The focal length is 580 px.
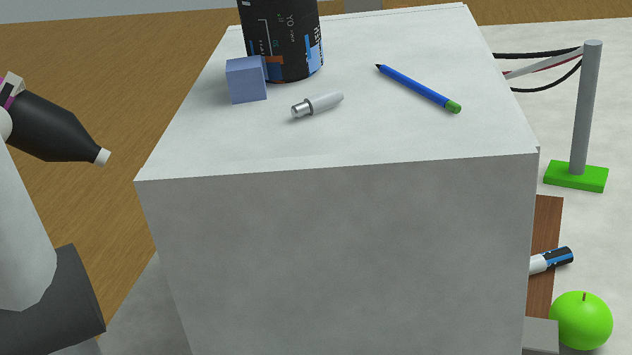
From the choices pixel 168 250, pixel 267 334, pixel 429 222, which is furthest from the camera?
pixel 267 334

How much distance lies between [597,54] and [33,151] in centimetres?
81.0

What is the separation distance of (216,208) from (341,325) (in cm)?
14.2

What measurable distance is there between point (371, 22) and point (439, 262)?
313 millimetres

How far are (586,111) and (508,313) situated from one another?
1.460 ft

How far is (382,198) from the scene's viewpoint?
394mm

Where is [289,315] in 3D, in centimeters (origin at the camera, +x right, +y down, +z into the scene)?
(-2.1, 10.9, 46.0)

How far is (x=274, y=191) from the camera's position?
398 mm

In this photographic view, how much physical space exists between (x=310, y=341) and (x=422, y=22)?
34.9 centimetres

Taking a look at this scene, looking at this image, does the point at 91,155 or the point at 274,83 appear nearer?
the point at 274,83

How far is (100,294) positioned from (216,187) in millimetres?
1878

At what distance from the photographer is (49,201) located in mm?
2699

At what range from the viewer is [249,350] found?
19.13 inches

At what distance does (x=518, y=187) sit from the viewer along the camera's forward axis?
382 mm

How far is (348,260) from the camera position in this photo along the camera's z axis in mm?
426

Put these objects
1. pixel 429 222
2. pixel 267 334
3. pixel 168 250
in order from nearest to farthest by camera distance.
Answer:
pixel 429 222
pixel 168 250
pixel 267 334

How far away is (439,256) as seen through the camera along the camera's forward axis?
1.371 feet

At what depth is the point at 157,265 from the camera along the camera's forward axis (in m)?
0.803

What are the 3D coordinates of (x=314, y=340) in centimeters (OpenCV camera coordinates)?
(-0.1, 13.3, 47.4)

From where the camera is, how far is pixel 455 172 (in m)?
0.380

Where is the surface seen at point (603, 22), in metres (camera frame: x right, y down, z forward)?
(0.681, -0.369, 1.377)

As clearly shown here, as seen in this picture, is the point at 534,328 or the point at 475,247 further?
the point at 534,328

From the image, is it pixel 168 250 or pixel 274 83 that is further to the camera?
pixel 274 83
